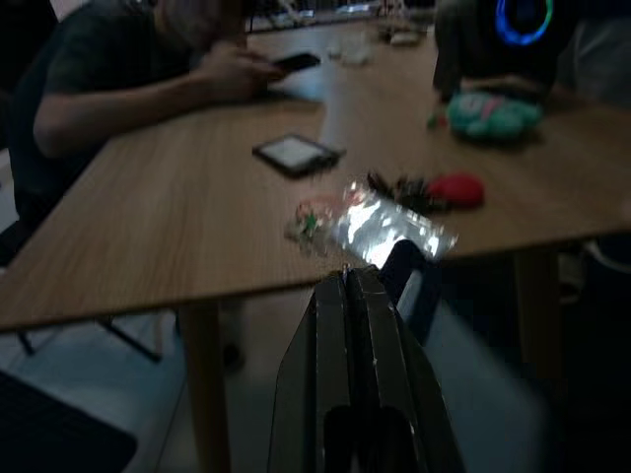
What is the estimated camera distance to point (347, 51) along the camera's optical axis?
3.071 ft

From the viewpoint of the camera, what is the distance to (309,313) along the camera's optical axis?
0.086m

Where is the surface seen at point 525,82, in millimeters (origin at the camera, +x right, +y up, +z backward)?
(308, 227, -575)

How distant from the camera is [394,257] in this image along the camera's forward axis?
0.432 feet

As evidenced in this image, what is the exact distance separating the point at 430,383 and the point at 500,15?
551 mm

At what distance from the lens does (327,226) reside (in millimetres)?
362

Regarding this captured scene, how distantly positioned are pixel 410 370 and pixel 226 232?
0.323m

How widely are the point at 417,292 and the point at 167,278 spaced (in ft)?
0.848

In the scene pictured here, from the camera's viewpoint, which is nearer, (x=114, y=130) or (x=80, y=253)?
(x=80, y=253)

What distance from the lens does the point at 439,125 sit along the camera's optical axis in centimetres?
52.6

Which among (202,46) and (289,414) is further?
(202,46)

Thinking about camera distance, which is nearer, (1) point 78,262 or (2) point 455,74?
(1) point 78,262

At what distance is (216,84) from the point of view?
696mm

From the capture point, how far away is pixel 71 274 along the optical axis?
1.154 ft

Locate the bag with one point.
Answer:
(389, 230)

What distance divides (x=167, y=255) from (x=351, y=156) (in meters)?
0.246

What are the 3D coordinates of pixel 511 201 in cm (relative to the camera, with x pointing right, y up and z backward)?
(17.8, 3.2, -35.9)

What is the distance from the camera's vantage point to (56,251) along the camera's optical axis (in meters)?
0.386
